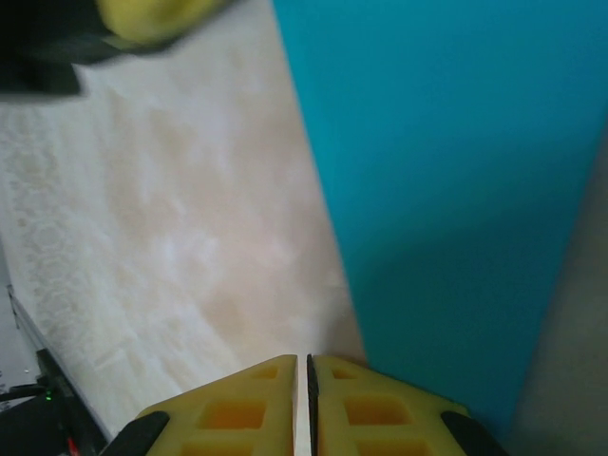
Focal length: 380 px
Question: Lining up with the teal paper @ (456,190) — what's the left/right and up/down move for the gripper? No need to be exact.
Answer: right 2 cm; up 5 cm

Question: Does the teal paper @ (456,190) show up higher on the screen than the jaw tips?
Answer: yes

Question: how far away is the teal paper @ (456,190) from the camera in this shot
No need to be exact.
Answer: ~6 cm

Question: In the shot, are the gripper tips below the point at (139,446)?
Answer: no

